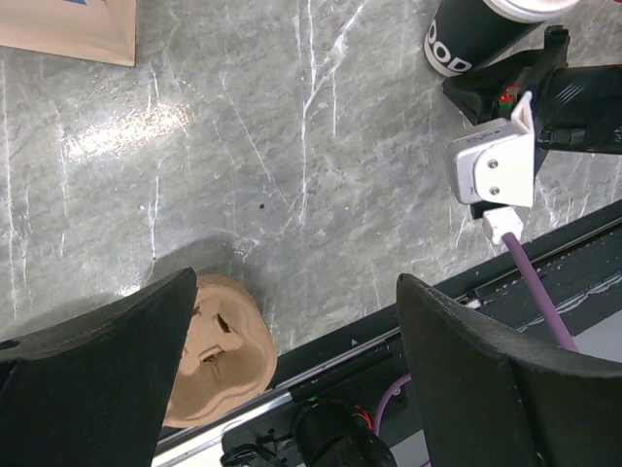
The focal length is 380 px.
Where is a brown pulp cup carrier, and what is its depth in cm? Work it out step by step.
Position in the image: (227, 365)
Edges: (214, 419), (244, 289)
Span in the image = √((244 − 214)² + (419 − 289)²) = 133 px
Physical span ≈ 10.7 cm
Depth = focal length × physical span ÷ span in the image = 380 × 10.7 ÷ 133 = 30.6 cm
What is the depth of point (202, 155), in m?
0.326
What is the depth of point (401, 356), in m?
0.423
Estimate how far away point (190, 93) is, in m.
0.315
